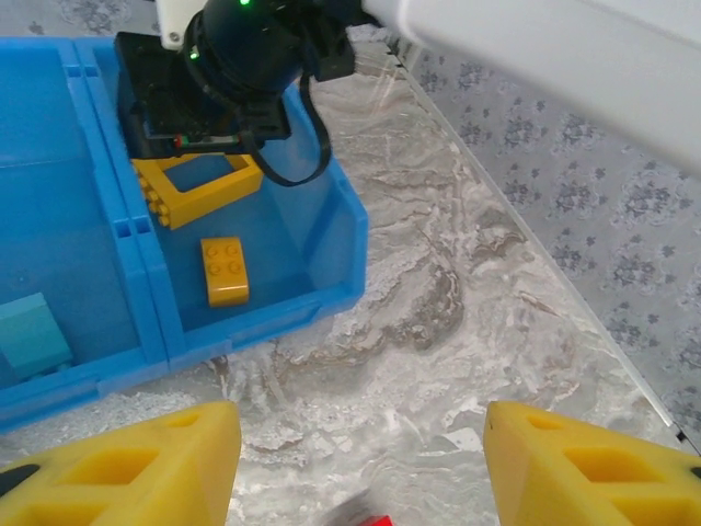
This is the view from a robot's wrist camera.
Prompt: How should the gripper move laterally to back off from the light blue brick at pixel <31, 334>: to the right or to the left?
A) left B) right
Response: B

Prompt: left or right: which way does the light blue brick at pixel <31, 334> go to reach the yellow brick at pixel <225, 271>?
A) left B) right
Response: B

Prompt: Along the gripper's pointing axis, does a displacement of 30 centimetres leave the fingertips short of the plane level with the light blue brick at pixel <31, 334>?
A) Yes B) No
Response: B

